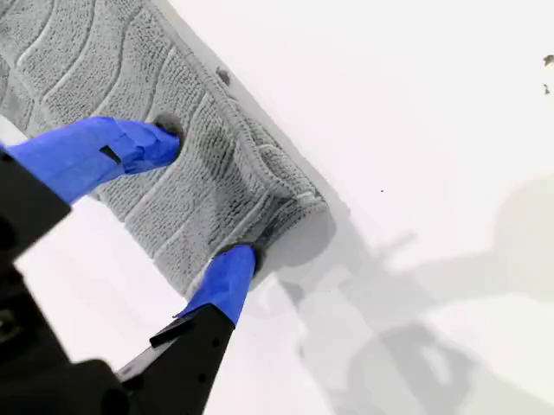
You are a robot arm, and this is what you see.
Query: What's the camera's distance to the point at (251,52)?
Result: 165mm
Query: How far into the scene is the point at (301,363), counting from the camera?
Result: 189mm
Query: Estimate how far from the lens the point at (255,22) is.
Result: 162mm
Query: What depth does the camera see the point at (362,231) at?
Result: 164mm
